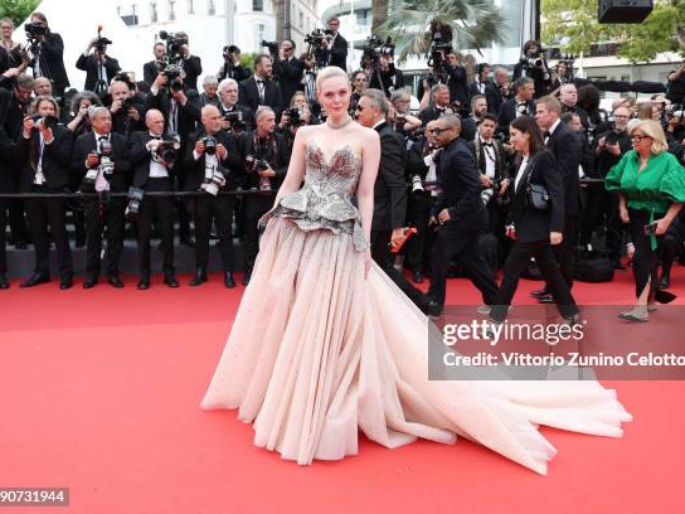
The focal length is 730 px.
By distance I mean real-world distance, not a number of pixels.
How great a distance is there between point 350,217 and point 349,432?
1.04 meters

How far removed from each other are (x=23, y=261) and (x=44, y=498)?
541cm

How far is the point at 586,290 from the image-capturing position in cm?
734

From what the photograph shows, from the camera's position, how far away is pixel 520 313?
6427 millimetres

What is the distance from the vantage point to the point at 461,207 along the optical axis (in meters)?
5.62

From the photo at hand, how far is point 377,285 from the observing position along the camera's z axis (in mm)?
3712

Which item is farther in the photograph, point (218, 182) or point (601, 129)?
point (601, 129)

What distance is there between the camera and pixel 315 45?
34.0 ft

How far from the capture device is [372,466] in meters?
3.33

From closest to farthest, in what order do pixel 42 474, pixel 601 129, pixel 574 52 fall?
pixel 42 474 → pixel 601 129 → pixel 574 52

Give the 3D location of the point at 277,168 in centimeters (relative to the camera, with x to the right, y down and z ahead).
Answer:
(-67, -92, 759)

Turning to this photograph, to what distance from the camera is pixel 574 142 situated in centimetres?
569

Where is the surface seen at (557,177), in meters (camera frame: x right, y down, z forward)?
(1.49, -0.56, 5.05)

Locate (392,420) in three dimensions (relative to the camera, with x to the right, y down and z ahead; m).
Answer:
(0.24, 0.80, 3.57)

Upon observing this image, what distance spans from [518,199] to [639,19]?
6.51 m

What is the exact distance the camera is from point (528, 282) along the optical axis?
7.63m

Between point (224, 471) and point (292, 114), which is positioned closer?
point (224, 471)

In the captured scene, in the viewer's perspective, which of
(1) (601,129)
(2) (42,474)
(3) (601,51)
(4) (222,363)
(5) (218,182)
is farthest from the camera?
(3) (601,51)

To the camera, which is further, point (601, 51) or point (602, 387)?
point (601, 51)

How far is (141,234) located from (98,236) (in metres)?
0.44

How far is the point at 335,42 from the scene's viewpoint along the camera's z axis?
10763mm

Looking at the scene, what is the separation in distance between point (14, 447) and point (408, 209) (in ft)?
17.0

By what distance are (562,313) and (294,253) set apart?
8.19ft
